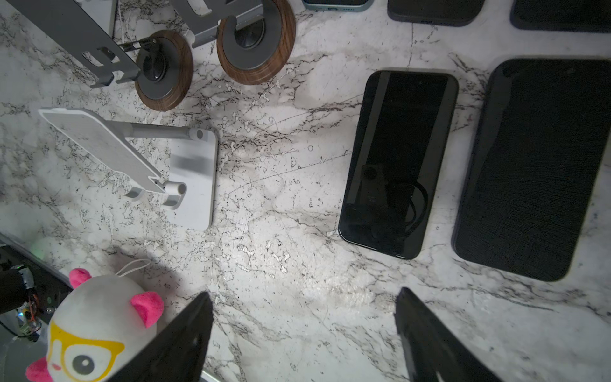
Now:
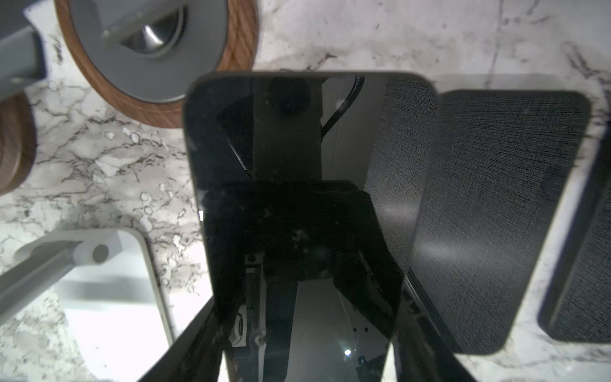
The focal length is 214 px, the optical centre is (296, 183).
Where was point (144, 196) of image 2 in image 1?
[224, 118]
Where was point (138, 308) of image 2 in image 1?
[203, 178]
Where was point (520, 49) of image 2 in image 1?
[424, 55]
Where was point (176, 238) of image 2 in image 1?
[232, 143]
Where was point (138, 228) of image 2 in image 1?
[217, 134]
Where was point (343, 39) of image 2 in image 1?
[332, 48]
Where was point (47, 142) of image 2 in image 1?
[193, 88]
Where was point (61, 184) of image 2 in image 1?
[191, 108]
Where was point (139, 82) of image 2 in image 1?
[239, 60]
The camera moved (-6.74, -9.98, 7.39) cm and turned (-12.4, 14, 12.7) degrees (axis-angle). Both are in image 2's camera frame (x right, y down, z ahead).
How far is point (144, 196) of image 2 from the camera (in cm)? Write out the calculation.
In image 1: (224, 118)
Lens distortion: small
With the camera's turn undone = (224, 118) rotated by (12.4, -14, -12.7) degrees = (126, 79)
Parallax in y = 79 - 196 = -117 px
Pixels from centre = 79 - 183 = -104 px
Depth = (focal length * move down - pixels from centre * move ahead) / parallax = (214 * (-9.98) - (-104) * 7.39) / (-117) = (-2135.72 - (-768.56)) / (-117) = -1367.16 / (-117) = 11.7 cm
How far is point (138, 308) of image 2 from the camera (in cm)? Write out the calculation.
In image 1: (203, 178)
Lens distortion: small, but non-square pixels can throw off triangulation
Estimated depth ≈ 13.8 cm
